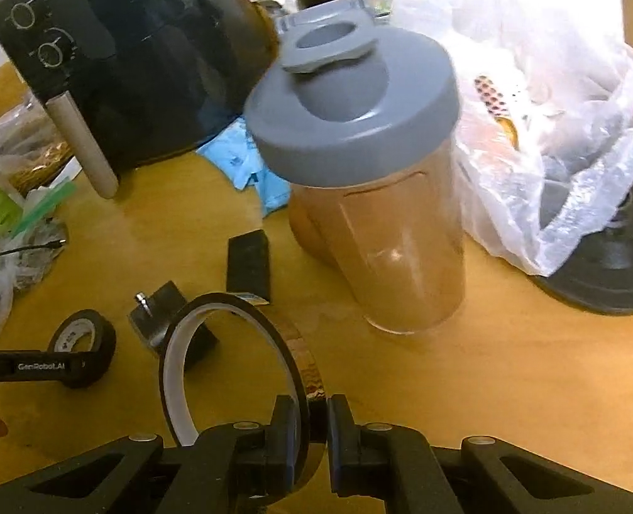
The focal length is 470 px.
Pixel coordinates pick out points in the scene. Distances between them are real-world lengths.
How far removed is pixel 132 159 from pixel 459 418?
466 mm

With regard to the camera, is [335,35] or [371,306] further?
[371,306]

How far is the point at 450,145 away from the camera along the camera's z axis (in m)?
0.190

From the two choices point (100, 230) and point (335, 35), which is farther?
point (100, 230)

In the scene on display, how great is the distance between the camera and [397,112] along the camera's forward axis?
16.0cm

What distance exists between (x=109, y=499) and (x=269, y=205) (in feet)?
1.133

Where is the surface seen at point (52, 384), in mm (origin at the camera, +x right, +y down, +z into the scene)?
(-246, 114, 378)

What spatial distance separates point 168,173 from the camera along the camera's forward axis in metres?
0.516

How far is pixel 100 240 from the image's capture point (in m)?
0.484

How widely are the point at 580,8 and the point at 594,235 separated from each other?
0.546 feet

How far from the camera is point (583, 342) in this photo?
25.3cm

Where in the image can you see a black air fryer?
(141,58)

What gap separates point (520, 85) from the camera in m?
0.337

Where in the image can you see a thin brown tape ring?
(283, 341)

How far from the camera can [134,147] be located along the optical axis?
0.517m

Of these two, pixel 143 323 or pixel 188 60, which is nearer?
pixel 143 323

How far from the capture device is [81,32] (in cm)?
39.1

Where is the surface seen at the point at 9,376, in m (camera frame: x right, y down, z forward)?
(-0.207, 0.076, 0.261)

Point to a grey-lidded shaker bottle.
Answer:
(366,184)

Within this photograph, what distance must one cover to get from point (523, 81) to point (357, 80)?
0.255 metres
